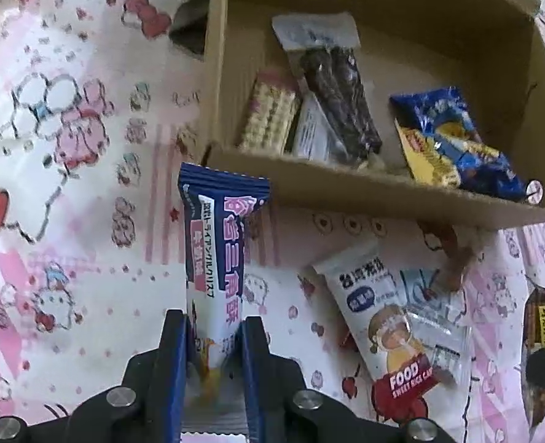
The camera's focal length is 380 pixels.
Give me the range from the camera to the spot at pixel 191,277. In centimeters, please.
Somewhere near 10.7 cm.

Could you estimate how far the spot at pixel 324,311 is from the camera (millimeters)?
It's roughly 229 mm from the lens.

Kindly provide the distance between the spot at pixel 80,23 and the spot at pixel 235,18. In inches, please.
Around 5.4 in.

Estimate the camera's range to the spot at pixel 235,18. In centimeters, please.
About 27.3 cm.

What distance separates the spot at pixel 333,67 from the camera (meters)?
Estimated at 0.262 m.

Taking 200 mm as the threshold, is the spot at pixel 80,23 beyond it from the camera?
yes

